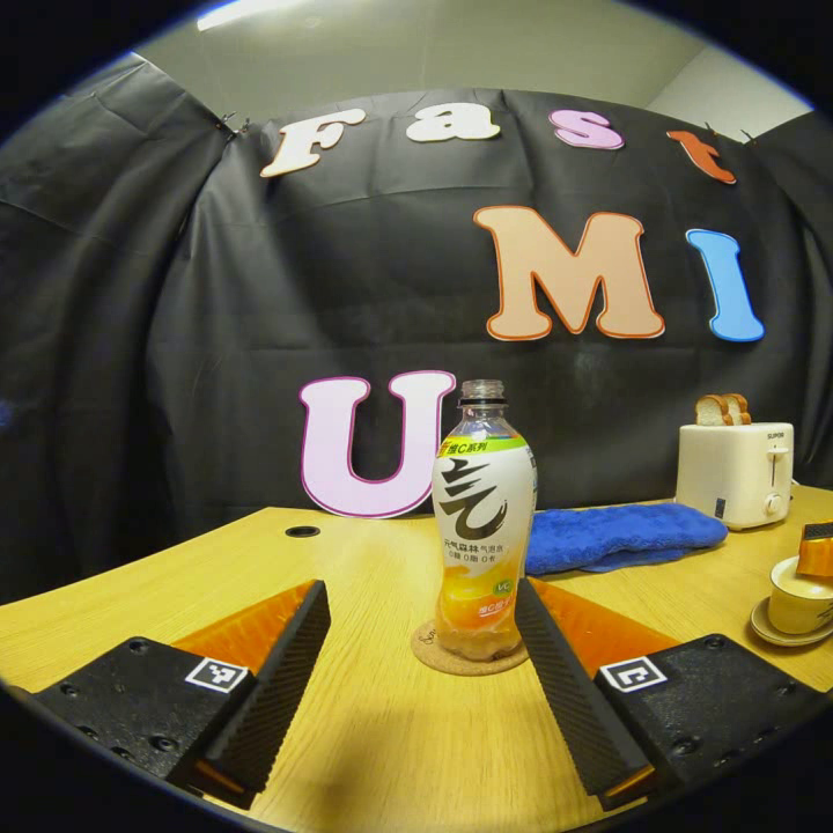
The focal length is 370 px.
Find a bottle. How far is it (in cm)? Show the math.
Position in the image: (485, 476)
Edges: (436, 520), (531, 520)
Apparent size = 531 - 436 = 95 px
True size ≈ 5.4 cm
Depth = focal length * true size / apparent size = 370 * 5.4 / 95 = 21.0 cm
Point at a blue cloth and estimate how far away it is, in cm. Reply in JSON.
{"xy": [603, 539], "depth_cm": 36.3}
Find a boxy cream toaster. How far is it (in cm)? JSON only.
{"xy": [731, 455], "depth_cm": 40.4}
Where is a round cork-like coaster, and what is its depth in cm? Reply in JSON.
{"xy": [433, 655], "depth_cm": 21.9}
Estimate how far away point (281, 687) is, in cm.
7.4
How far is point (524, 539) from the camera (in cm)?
20.6
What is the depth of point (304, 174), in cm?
68.7
